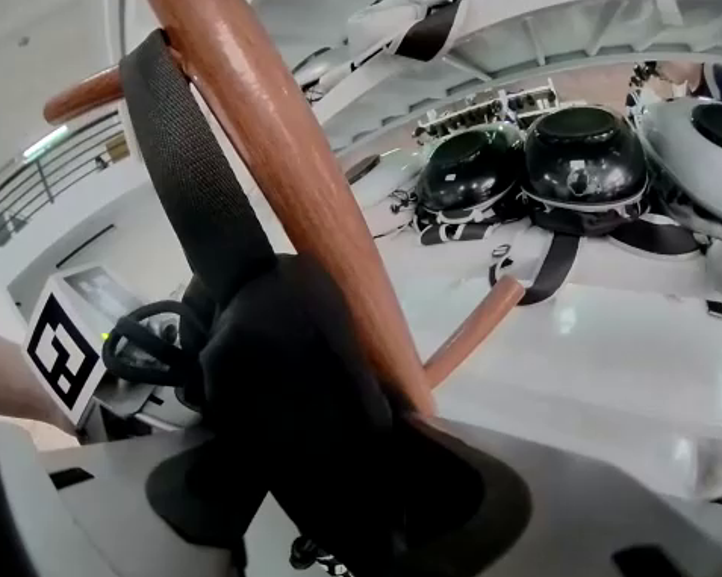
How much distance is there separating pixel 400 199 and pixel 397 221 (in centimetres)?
7.5

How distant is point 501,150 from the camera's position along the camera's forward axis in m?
0.528

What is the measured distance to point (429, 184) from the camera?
647 mm

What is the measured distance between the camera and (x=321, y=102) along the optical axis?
0.456m

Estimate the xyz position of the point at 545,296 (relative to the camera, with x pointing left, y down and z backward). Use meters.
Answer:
(-0.320, 0.009, -0.348)

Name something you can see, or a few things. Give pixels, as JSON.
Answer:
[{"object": "pole", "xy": [262, 121]}]

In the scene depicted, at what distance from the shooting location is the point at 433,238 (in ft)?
1.950

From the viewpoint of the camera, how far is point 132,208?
97.05 inches

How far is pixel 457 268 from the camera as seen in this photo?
1.753 ft

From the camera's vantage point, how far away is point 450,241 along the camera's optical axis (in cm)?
58.0

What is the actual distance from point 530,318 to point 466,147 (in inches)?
18.72

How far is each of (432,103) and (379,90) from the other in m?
0.578

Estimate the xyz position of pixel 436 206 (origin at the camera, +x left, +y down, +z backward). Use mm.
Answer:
(-216, -231, -628)

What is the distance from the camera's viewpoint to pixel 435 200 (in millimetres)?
632
